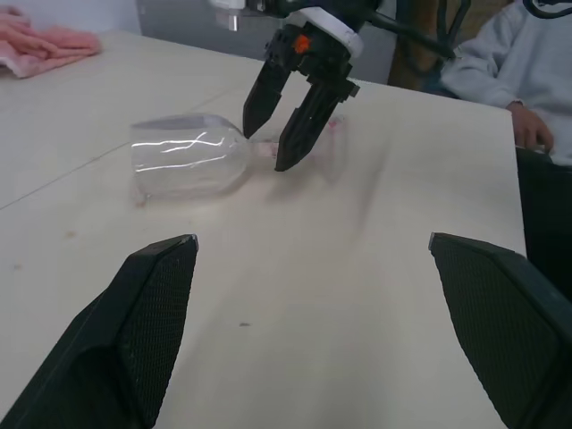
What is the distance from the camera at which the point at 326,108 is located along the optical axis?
0.876 feet

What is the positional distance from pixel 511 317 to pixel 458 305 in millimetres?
19

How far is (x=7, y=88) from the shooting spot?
1.557ft

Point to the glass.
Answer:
(189, 156)

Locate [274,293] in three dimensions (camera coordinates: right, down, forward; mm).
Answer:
(-7, 48, 222)

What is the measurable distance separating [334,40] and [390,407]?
22.5 centimetres

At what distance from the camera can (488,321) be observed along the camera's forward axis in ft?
0.246

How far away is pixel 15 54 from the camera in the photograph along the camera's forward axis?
49.2 centimetres

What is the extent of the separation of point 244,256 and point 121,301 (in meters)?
0.185

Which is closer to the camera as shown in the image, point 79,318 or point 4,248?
point 79,318

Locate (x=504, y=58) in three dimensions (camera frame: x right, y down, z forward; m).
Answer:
(0.546, -0.398, 0.872)

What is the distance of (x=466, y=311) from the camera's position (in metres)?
0.084

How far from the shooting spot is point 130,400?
6.2 cm

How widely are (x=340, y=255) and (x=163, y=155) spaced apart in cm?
16.2

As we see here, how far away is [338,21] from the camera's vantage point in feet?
0.776

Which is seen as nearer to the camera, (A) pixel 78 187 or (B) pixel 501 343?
(B) pixel 501 343

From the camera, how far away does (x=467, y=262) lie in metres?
0.083
